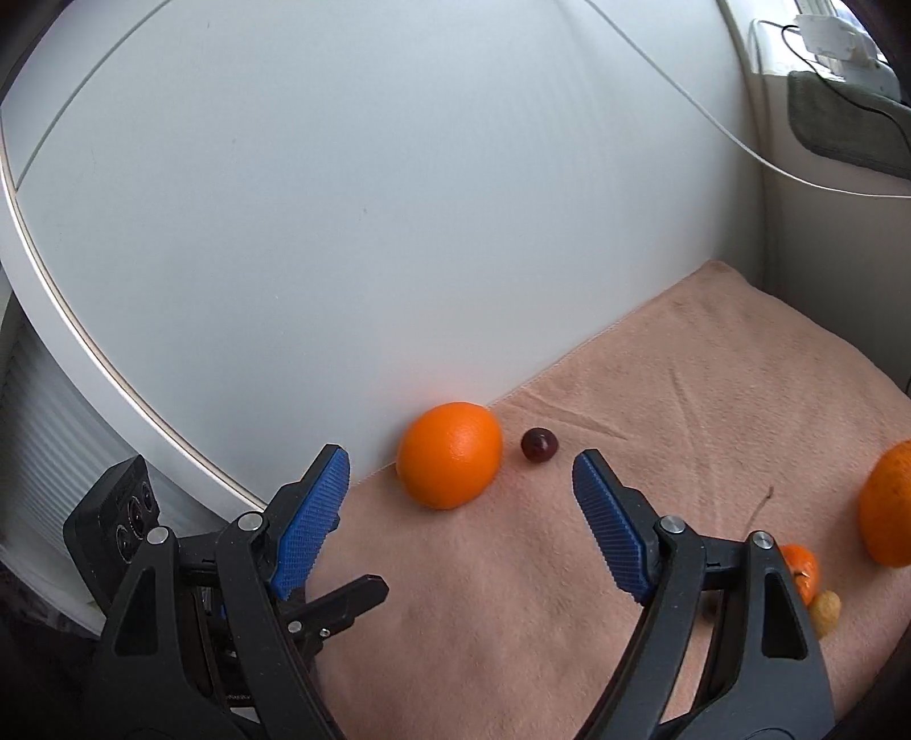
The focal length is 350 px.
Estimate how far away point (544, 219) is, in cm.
21.2
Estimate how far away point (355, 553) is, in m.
0.207
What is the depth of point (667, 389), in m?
0.199
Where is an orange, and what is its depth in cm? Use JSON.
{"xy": [450, 453], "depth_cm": 19.6}
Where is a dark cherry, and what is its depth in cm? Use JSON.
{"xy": [539, 443], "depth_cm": 20.2}
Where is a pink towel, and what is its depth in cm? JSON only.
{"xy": [716, 397], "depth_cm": 17.5}
